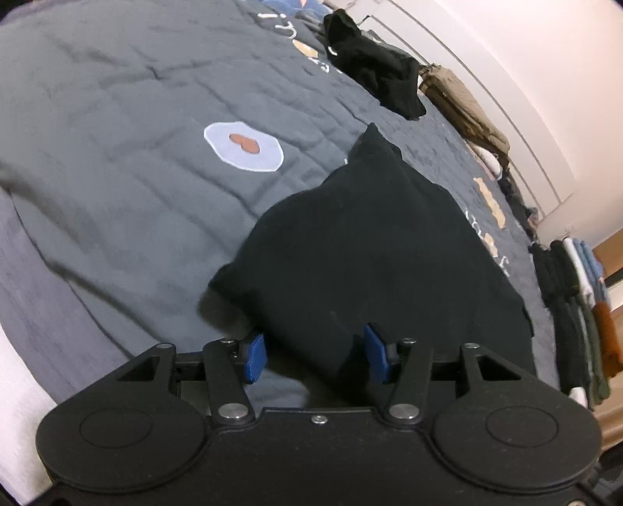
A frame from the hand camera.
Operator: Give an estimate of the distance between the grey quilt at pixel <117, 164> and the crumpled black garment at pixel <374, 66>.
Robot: 56.6cm
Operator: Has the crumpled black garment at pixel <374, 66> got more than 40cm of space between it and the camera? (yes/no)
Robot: Yes
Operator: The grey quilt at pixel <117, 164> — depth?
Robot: 13.9cm
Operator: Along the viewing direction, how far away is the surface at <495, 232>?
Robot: 67.0cm
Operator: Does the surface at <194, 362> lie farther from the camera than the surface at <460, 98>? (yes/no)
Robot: No
